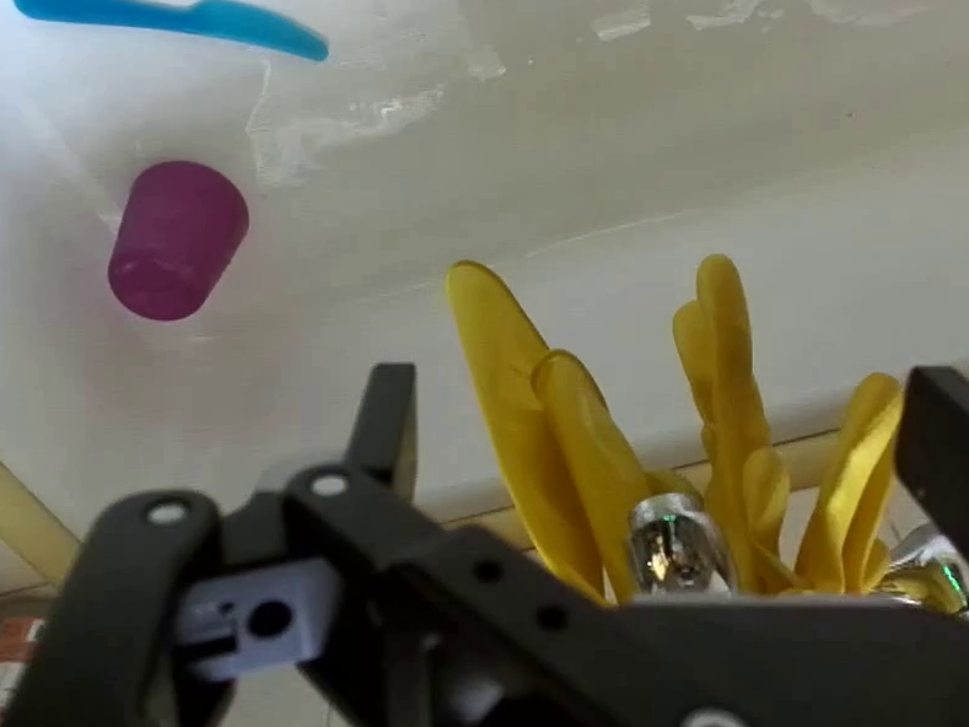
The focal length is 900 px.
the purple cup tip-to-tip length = 10.5 centimeters
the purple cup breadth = 6.7 centimeters
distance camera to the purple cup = 55.1 centimeters
